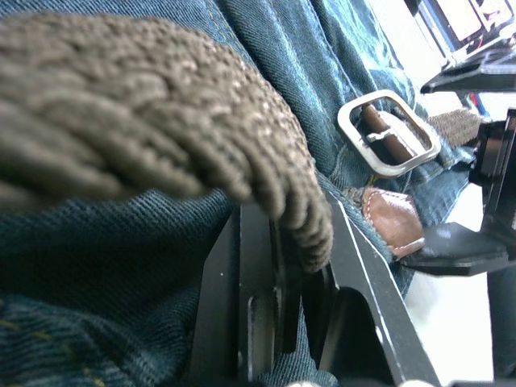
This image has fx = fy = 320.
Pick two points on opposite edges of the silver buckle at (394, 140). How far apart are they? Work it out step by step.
Actual span: about 4.4 cm
Endpoints: (358, 98), (416, 166)
Span in the image = sqrt((416 - 358)^2 + (166 - 98)^2) = 89 px
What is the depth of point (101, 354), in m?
0.061
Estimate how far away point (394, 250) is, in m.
0.134
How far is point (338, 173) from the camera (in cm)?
13.8
